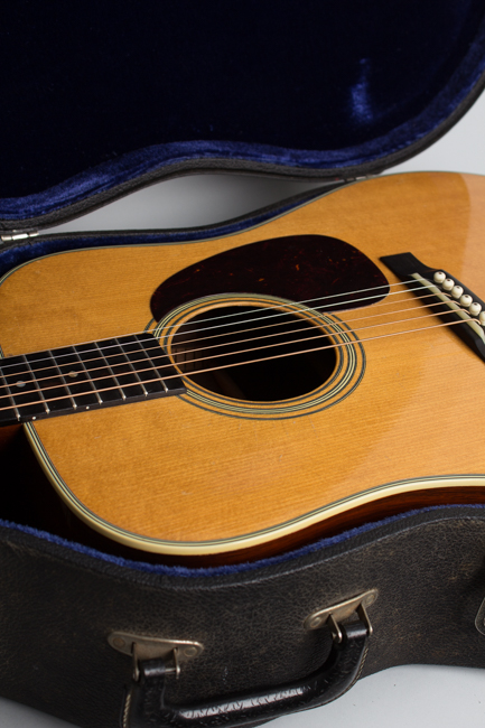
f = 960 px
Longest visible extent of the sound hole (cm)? 11.1
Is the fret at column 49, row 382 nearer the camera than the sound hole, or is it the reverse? fret
